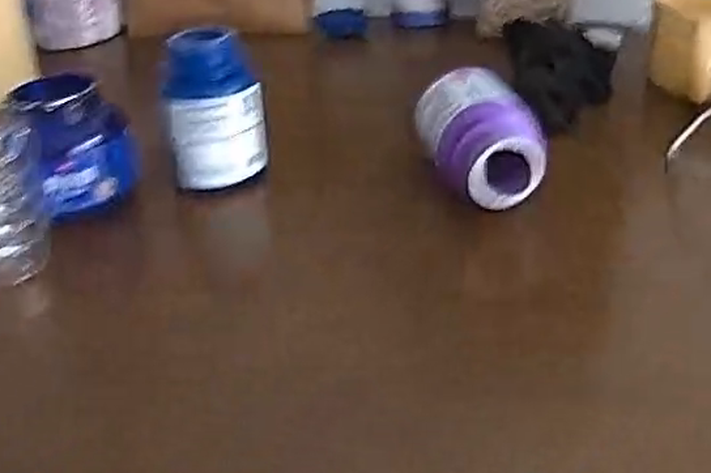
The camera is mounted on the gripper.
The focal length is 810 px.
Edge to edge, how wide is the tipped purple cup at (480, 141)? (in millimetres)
69 mm
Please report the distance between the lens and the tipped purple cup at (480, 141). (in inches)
17.2 in
